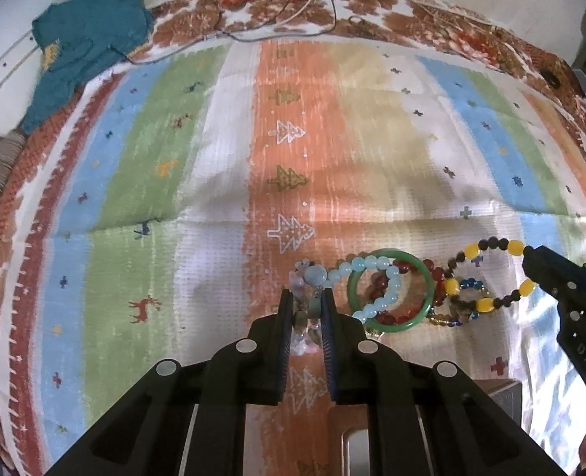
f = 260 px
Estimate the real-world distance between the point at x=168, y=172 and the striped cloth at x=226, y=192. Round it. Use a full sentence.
From the point at x=168, y=172 to the striped cloth at x=226, y=192 it is 0.08 m.
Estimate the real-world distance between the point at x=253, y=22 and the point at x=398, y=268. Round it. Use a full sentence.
From the point at x=253, y=22 to the point at x=398, y=268 it is 0.60 m.
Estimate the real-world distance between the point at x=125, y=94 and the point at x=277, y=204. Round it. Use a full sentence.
From the point at x=125, y=94 to the point at x=277, y=204 it is 0.38 m.
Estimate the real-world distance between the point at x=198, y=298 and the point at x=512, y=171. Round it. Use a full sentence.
From the point at x=198, y=298 to the point at x=512, y=171 it is 0.44 m.
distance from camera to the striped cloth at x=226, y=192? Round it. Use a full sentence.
From the look of it, the striped cloth at x=226, y=192 is 0.25 m from the camera.
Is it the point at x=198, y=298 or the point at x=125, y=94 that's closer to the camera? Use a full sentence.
Between the point at x=198, y=298 and the point at x=125, y=94, the one that comes first in depth is the point at x=198, y=298.
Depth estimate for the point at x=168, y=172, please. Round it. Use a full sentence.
The point at x=168, y=172 appears at a camera distance of 0.26 m.
